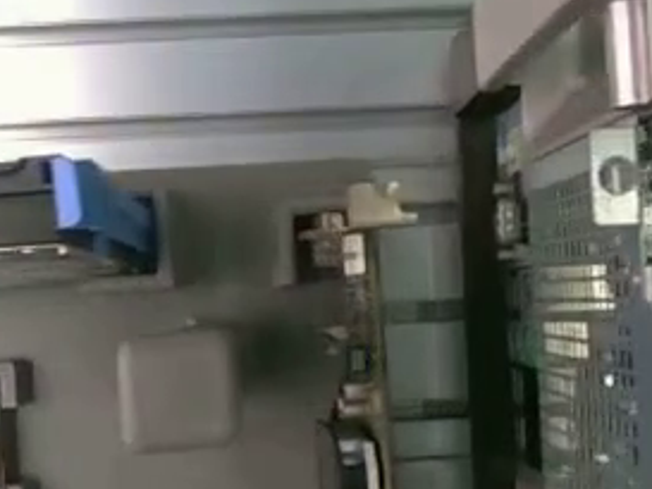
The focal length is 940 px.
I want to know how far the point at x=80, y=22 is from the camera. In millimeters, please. 384 millimetres
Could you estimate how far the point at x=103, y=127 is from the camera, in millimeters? 382 millimetres
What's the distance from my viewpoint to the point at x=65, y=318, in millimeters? 365 millimetres
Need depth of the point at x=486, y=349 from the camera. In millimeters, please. 371 millimetres
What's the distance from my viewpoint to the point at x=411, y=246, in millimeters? 386 millimetres
